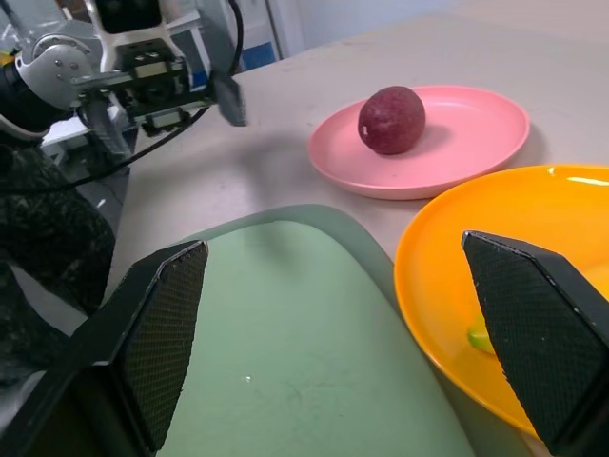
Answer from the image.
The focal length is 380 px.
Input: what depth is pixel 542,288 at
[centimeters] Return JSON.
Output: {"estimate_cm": 7.0}
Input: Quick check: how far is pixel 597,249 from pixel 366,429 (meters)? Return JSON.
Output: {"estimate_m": 0.172}
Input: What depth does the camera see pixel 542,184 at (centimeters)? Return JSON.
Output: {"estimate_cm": 26.1}
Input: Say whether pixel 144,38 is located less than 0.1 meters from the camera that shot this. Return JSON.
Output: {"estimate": false}
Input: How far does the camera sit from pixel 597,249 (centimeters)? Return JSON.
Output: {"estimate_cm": 21.8}
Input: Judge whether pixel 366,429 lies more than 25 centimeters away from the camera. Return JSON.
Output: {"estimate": false}
